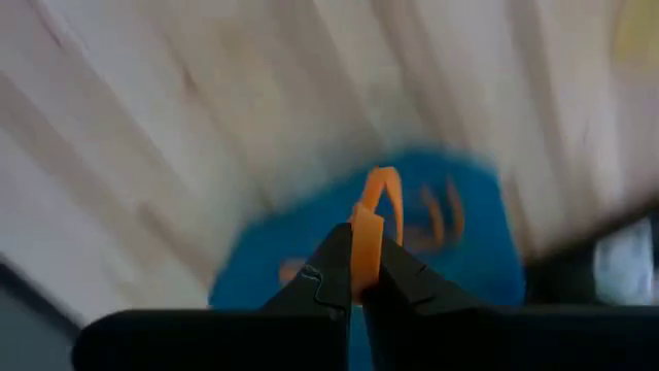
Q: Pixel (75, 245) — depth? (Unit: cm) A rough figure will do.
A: 24 centimetres
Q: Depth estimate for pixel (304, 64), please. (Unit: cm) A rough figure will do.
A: 22 centimetres
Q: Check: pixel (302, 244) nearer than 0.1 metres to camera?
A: no
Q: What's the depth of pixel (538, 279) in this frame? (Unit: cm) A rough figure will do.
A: 30 centimetres
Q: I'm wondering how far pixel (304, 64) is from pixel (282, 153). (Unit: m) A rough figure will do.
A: 0.06 metres
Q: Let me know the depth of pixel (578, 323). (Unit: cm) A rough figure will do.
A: 4 centimetres
